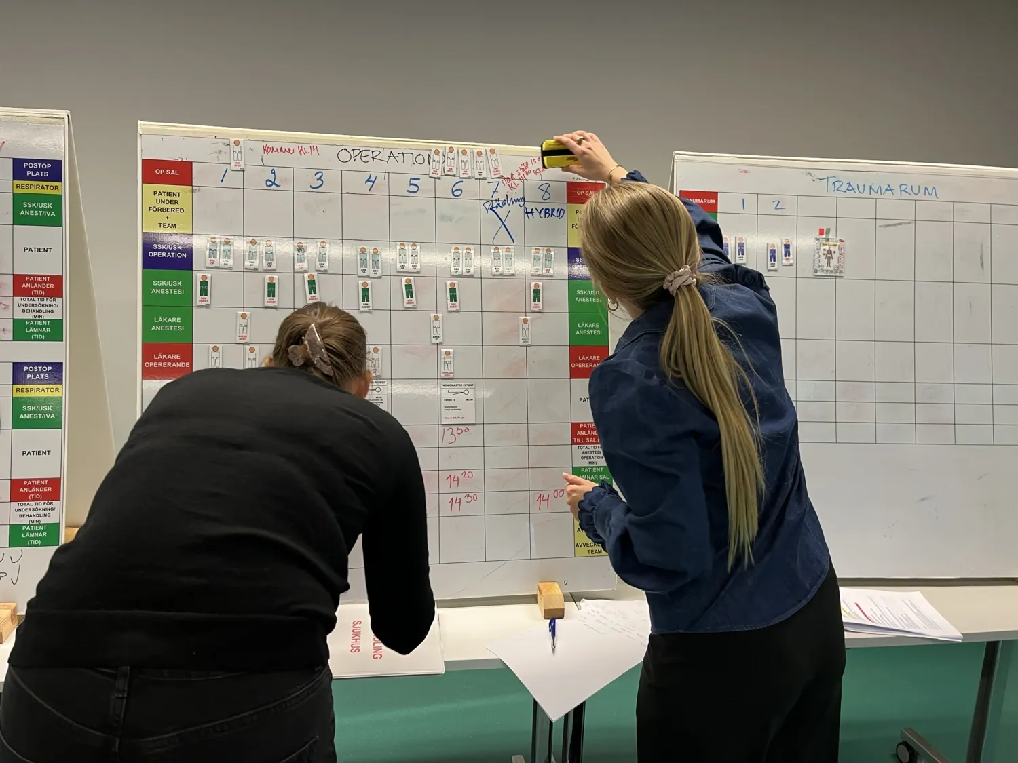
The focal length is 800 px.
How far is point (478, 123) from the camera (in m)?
2.201
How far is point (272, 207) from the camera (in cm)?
153.3
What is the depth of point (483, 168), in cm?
161.6
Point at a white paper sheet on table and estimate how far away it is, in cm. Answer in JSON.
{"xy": [577, 652], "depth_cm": 137.9}
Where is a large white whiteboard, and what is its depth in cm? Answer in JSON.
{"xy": [484, 327], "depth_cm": 160.6}
